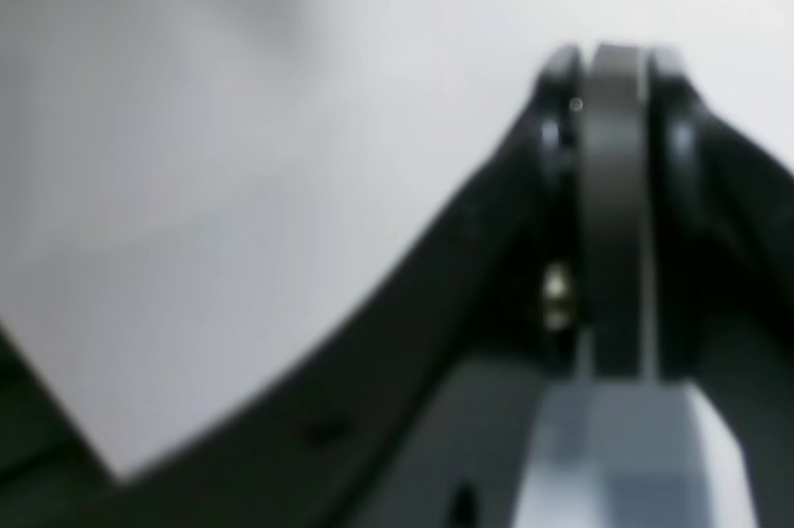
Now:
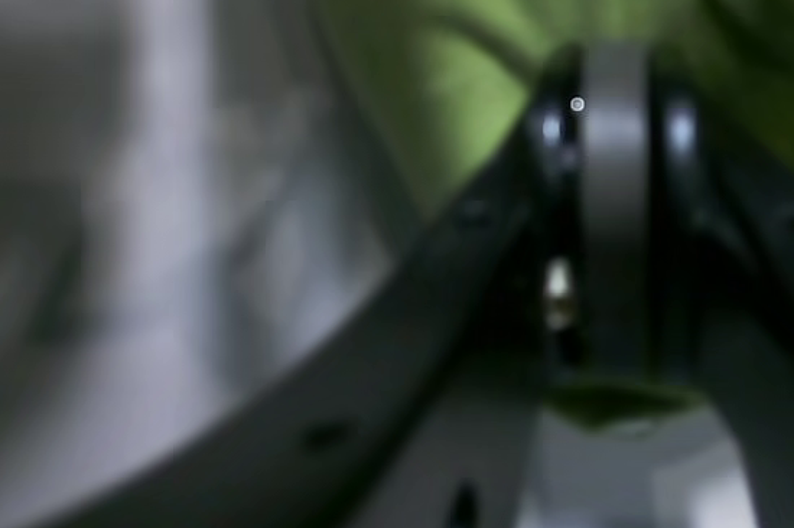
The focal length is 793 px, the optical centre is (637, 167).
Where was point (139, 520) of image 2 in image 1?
on the gripper
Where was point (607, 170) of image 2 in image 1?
moved
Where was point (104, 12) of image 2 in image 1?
out of view
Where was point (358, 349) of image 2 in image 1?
on the gripper
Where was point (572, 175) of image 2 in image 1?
on the gripper
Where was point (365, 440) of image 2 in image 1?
on the gripper
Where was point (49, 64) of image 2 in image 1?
out of view
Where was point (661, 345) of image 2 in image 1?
on the gripper
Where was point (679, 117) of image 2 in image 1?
on the gripper
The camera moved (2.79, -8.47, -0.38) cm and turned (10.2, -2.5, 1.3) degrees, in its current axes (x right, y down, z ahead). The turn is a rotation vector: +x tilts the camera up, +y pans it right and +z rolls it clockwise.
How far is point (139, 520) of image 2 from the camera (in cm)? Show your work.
In image 1: it moves with the camera, so can't triangulate
Depth by eye ≈ 4.8 cm
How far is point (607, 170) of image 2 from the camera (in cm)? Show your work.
In image 1: it moved, so can't triangulate
Depth by eye ≈ 9.3 cm
